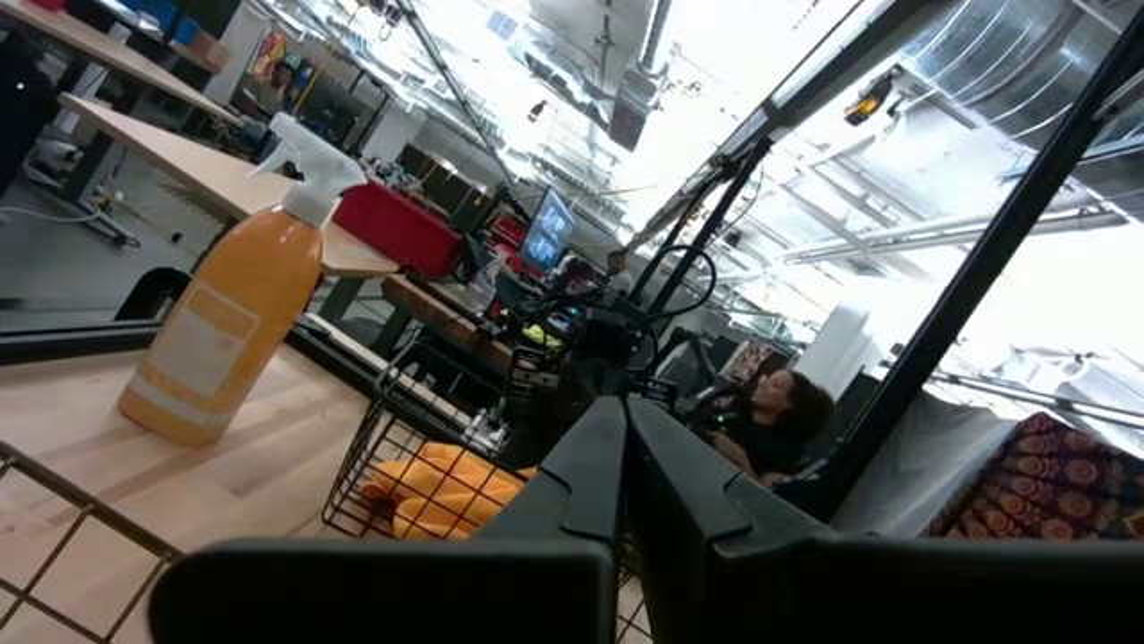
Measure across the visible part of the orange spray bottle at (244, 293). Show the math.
True size: about 26.0 cm
Edges: (166, 436), (327, 143)
Size in the image = sqrt((327 - 166)^2 + (436 - 143)^2) = 334 px
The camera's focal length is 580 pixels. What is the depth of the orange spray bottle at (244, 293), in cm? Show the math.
Distance = focal length * true size / size in the image = 580 * 26.0 / 334 = 45.1 cm
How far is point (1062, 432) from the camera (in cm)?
232.0
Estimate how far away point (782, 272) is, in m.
4.906
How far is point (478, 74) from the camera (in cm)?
500.8
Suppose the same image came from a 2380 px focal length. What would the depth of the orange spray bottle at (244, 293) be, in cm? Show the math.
Distance = focal length * true size / size in the image = 2380 * 26.0 / 334 = 185.3 cm
